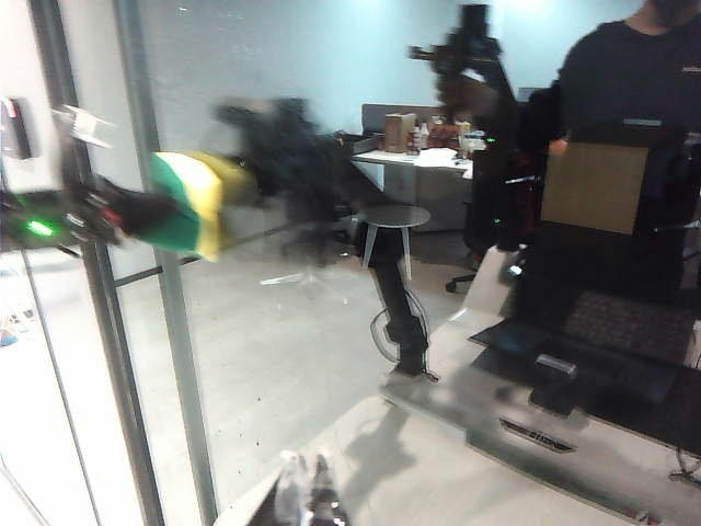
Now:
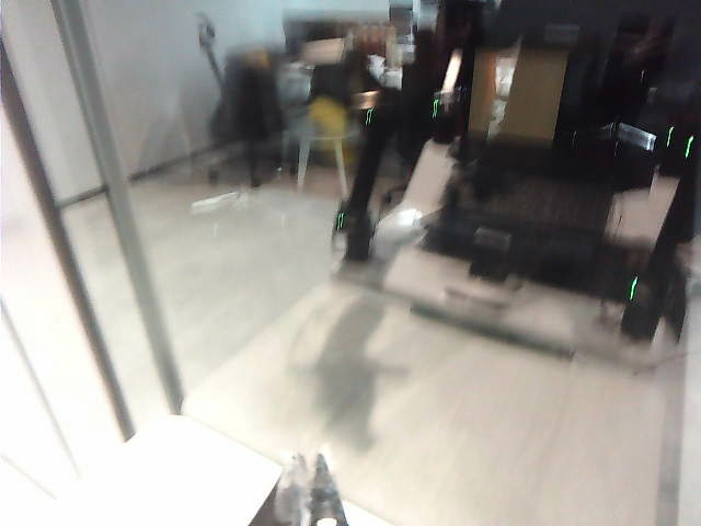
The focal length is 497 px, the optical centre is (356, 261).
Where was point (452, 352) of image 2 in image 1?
[506, 497]
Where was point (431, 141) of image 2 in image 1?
[494, 248]
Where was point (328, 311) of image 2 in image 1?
[374, 430]
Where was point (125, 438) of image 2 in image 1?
out of view
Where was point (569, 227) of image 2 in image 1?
[643, 356]
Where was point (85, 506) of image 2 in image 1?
out of view
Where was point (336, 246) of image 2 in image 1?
[389, 352]
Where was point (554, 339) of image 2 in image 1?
[623, 495]
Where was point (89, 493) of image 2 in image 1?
out of view
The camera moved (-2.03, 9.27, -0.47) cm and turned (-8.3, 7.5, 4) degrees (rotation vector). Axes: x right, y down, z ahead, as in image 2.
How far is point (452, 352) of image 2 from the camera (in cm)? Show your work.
Match in image 1: (506, 497)
Lens distortion: small
Without the rotation = (506, 497) rotated by (8.3, -7.5, -4) degrees = (444, 400)
Shift in y = 400 - 352 = 48 px
Pixels from centre = 400 - 261 = 139 px
Depth = (focal length * move down - pixels from centre * move ahead) / shift = (497 * 9.27 - 139 * (-0.47)) / 48 = (4607.19 - (-65.33)) / 48 = 4672.52 / 48 = 97.3 cm
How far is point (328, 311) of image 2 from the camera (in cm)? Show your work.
Match in image 1: (374, 430)
Lens distortion: small
Without the rotation = (374, 430) rotated by (8.3, -7.5, -4) degrees = (318, 354)
Shift in y = 354 - 311 = 43 px
Pixels from centre = 354 - 261 = 93 px
Depth = (focal length * move down - pixels from centre * move ahead) / shift = (497 * 9.27 - 93 * (-0.47)) / 43 = (4607.19 - (-43.71)) / 43 = 4650.9 / 43 = 108.2 cm
